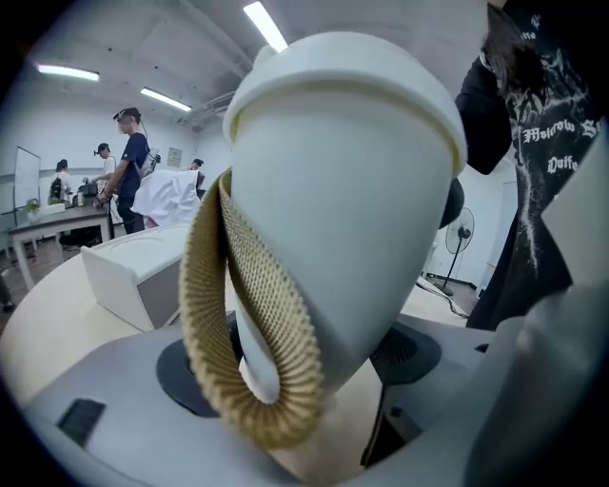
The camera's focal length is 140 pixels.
The spot at pixel <429, 297> or the spot at pixel <206, 155>: which one is farther away from the camera? Answer in a sentence. The farther one is the spot at pixel <206, 155>.
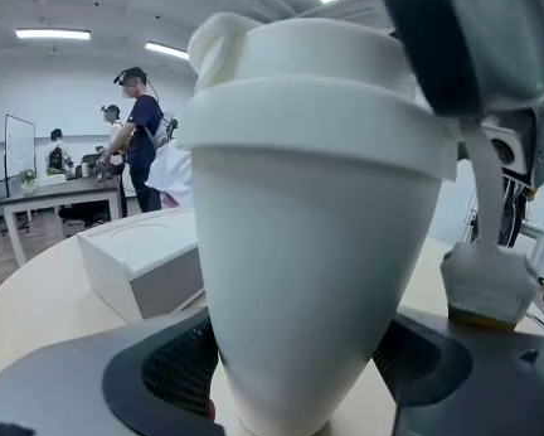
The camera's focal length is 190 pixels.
The spot at pixel <173, 95> or the spot at pixel <168, 190>: which one is farther away from the camera? Answer in a sentence. The farther one is the spot at pixel <173, 95>.
